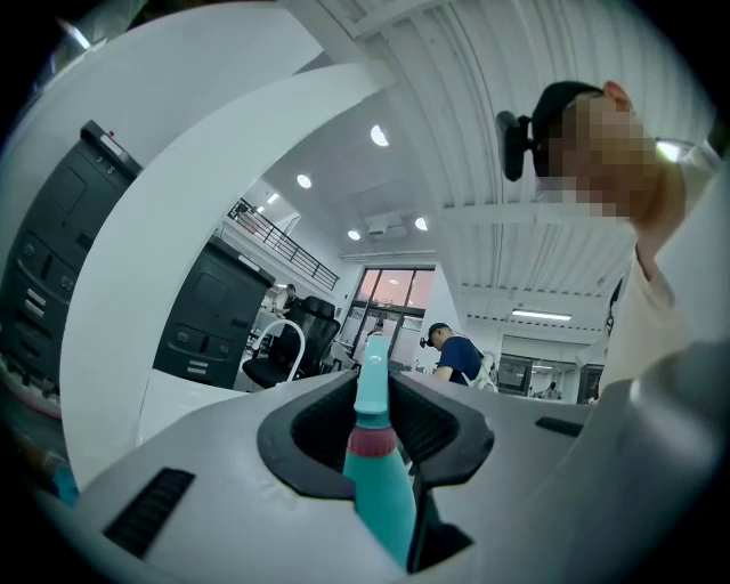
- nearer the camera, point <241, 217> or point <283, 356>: point <283, 356>
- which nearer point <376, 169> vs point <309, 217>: point <376, 169>
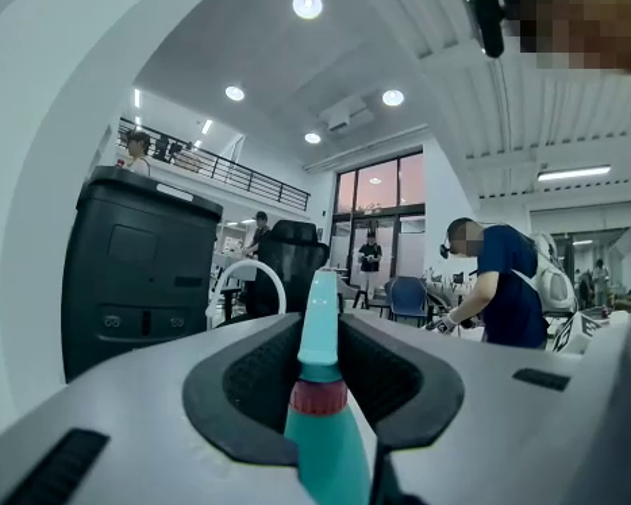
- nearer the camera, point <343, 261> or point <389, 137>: point <389, 137>
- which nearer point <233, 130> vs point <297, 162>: point <233, 130>
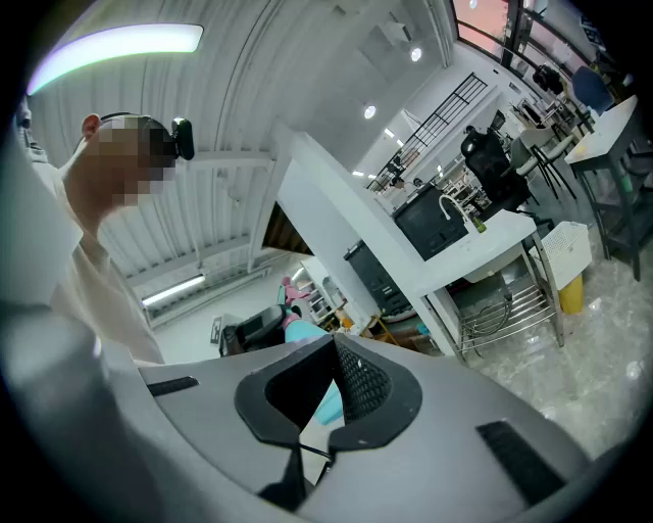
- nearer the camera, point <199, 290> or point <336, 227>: point <336, 227>
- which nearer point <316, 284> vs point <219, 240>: point <219, 240>
